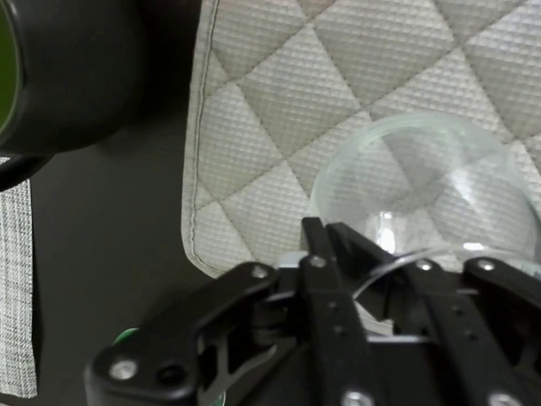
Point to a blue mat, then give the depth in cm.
I can't answer that: there isn't a blue mat in the photo.
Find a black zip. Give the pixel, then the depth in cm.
There isn't a black zip in this view.
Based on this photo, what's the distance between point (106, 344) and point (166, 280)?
9.4 cm
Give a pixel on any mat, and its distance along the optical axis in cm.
(271, 121), 24.3 cm
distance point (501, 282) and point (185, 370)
8.9 cm
